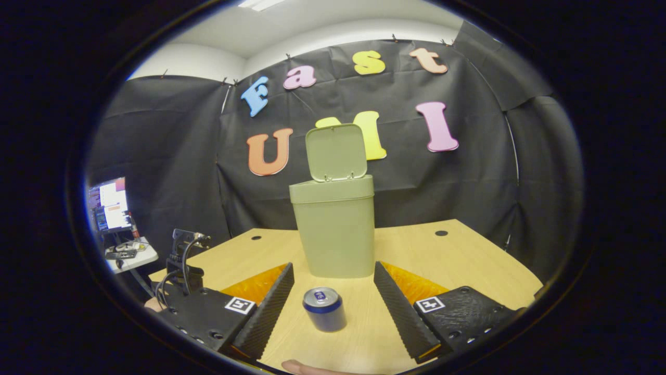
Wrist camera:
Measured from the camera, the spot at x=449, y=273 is 31 cm away.
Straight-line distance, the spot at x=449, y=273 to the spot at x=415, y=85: 97 cm.
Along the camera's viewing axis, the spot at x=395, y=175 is 76 cm out.
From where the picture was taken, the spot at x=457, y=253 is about 38 cm away.
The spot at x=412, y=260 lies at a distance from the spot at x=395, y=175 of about 47 cm.
